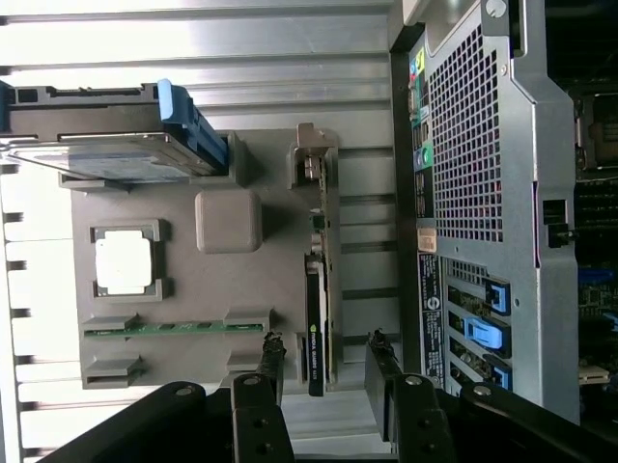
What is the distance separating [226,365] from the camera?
31.3 centimetres

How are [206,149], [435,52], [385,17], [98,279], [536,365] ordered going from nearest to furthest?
[536,365], [206,149], [435,52], [98,279], [385,17]

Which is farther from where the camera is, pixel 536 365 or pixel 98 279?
pixel 98 279

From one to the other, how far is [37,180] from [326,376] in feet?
0.922

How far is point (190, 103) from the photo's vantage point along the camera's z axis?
16.6 centimetres

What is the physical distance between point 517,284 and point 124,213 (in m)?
0.281

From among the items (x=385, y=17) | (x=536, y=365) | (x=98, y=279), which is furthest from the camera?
(x=385, y=17)

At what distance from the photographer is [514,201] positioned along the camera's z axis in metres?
0.168

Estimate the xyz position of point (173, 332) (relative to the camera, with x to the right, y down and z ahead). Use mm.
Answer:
(-102, 73, 286)

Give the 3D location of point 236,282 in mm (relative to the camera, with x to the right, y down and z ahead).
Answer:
(-59, 38, 312)

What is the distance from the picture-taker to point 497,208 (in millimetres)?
183

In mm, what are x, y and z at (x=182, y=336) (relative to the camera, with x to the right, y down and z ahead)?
(-104, 82, 311)

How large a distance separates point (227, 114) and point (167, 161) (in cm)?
11.3

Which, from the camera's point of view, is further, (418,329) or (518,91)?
(418,329)

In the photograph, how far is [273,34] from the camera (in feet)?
1.024

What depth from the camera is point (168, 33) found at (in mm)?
310

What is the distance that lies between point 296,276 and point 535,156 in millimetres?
202

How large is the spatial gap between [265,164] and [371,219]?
0.099 m

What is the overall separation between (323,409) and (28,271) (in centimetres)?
27.3

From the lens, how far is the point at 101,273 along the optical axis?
29.1 centimetres

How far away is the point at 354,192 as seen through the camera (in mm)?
318

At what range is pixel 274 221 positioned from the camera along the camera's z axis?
0.312 metres
